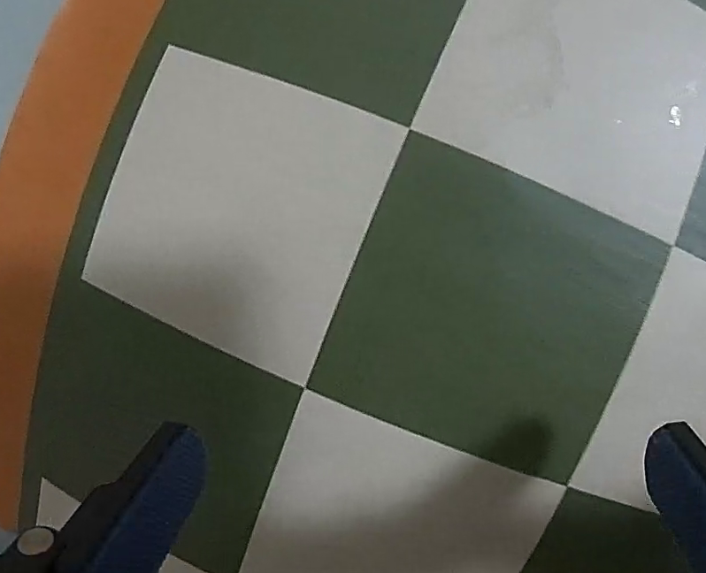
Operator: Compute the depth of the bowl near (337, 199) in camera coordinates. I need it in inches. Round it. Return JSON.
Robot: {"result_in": null}
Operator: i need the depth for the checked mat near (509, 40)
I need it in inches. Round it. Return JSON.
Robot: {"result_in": 5}
